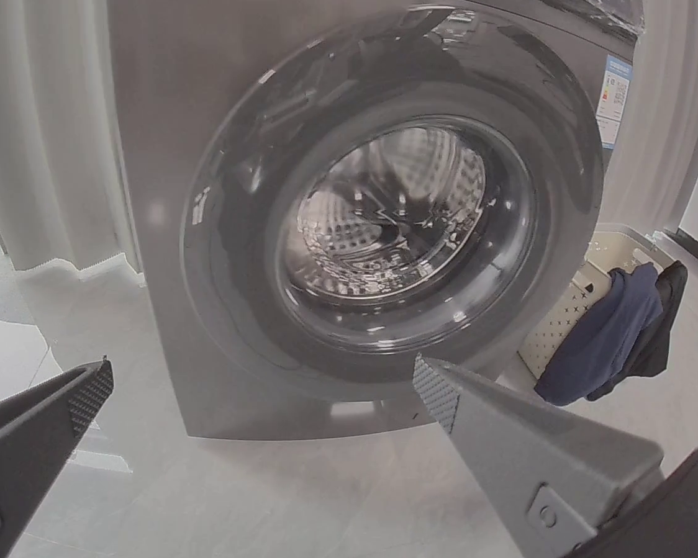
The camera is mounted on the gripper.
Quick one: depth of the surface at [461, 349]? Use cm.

46.8

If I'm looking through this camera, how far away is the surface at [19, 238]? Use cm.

64.3

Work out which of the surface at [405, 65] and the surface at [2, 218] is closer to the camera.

surface at [405, 65]

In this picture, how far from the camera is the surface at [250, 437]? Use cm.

58.5

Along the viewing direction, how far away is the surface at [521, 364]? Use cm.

87.5

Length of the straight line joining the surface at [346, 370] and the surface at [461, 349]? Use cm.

16.1

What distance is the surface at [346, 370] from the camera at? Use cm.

46.5

